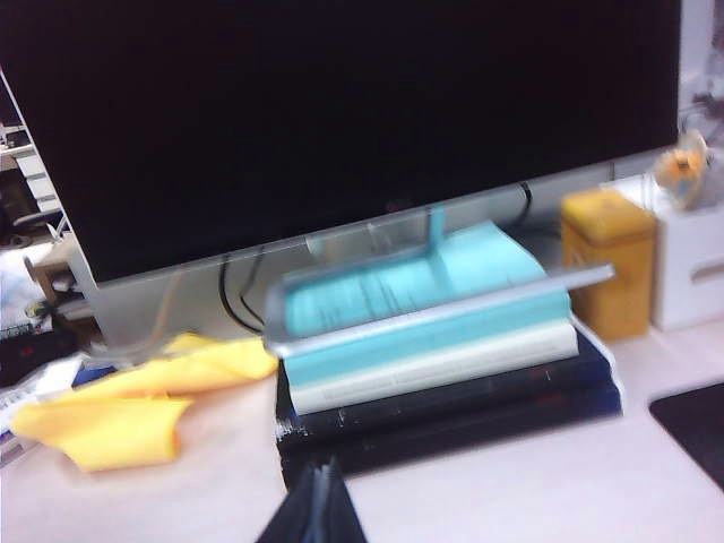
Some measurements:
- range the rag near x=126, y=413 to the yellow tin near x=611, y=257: 0.49 m
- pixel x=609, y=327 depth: 0.52 m
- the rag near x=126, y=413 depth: 0.51 m
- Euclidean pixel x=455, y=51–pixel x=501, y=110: 0.06 m
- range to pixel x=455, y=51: 0.41 m
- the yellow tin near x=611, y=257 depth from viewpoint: 0.49 m
